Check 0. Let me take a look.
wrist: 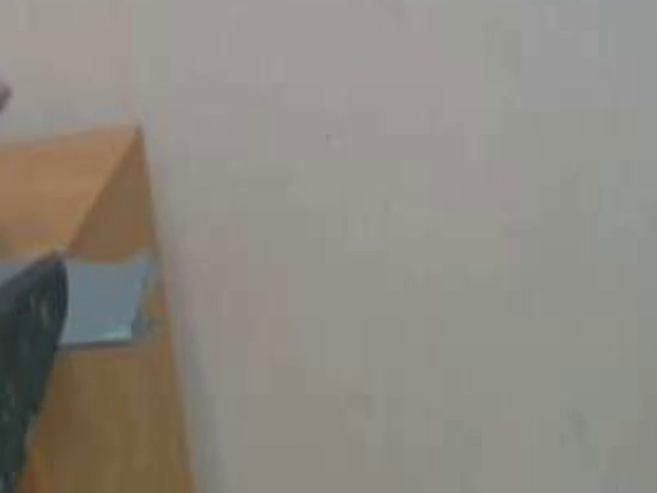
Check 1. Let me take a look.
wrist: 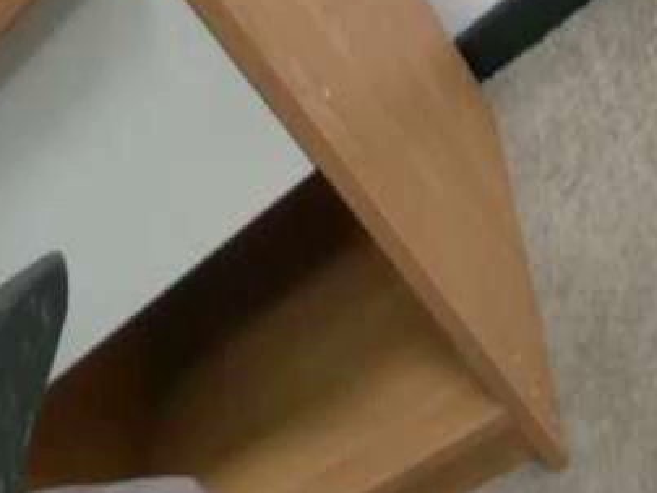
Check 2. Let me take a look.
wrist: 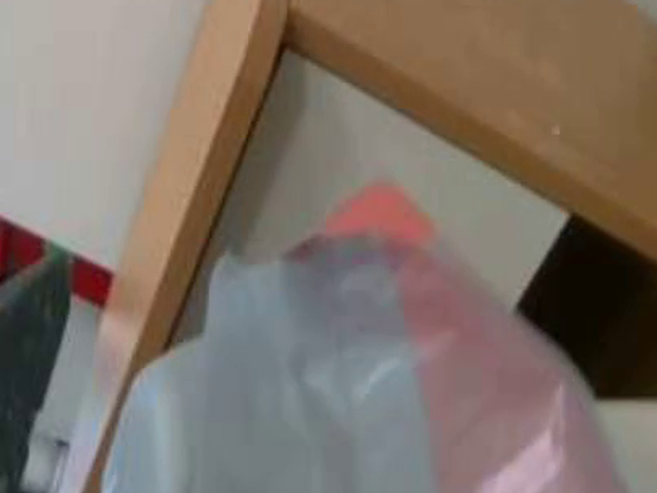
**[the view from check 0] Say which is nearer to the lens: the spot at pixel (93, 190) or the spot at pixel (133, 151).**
spot at pixel (93, 190)

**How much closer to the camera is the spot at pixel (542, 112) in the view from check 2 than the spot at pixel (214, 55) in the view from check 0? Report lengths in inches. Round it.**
12

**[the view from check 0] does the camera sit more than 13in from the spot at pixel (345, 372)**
Yes

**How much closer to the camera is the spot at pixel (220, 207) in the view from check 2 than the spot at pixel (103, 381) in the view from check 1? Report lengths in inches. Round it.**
16

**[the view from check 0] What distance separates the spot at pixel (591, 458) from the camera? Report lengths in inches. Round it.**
33

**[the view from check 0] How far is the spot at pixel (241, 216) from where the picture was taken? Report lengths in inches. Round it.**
29

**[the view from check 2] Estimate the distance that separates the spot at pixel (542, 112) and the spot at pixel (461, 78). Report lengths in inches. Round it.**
2

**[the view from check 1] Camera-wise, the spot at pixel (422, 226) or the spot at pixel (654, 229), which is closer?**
spot at pixel (422, 226)

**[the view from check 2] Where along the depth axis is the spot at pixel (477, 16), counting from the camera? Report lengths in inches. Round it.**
17

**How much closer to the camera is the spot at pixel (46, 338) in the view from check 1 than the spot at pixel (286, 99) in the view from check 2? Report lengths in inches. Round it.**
9

